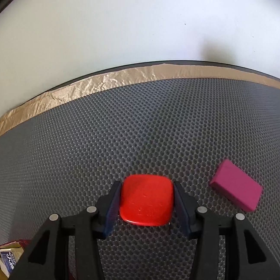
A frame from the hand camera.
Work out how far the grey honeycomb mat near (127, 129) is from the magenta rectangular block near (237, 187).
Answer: 0.112 metres
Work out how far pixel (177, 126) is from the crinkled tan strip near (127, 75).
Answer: 0.111 metres
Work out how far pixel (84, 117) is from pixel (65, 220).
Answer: 0.113 metres
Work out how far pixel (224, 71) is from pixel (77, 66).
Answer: 0.270 metres
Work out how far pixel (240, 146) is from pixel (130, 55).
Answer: 0.230 metres
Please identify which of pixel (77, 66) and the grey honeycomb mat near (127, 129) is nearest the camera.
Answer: The grey honeycomb mat near (127, 129)
